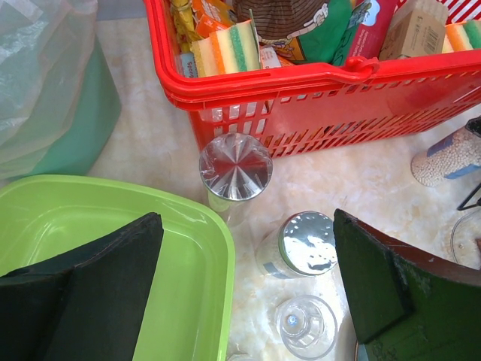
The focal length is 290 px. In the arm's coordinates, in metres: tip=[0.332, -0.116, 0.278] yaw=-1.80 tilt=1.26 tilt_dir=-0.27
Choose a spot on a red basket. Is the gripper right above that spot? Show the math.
Red basket: pixel (311, 107)
Where the gripper would land: (226, 262)
Gap right in the picture ≈ 0.073 m
Gap up in the picture ≈ 0.135 m
Picture right, in the arm's axes = (cos(yaw), sin(yaw)) = (cos(-1.80), sin(-1.80)) = (-0.227, -0.974)
Picture up, in the arm's axes = (-sin(yaw), cos(yaw)) = (0.974, -0.227)
Move = gap right * picture right + gap up * picture up = 0.073 * (-0.227, -0.974) + 0.135 * (0.974, -0.227) = (0.115, -0.102) m
Target = tip + move = (0.332, -0.116) + (0.115, -0.102) = (0.447, -0.218) m
Distance to move = sqrt(0.115^2 + (-0.102)^2) = 0.154 m
Lined up (within 0.02 m)? 0.154 >= 0.02, so no
